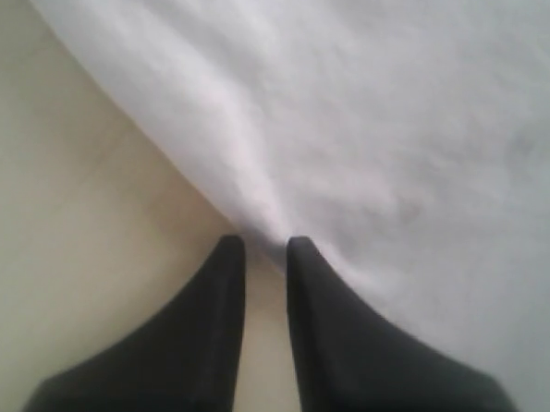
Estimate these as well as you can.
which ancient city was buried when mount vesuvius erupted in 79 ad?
pompeii was buried under ash and pumice, along with nearby towns like herculaneum.

I want to know how far the point at pixel (x=390, y=121) is from the camera. In cm, please. No need to be exact.
13

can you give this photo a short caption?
a gripper's dark fingers reach toward the edge of a piece of white fabric.

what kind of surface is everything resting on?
a plain, pale tan surface

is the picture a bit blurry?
yes, it's fairly soft

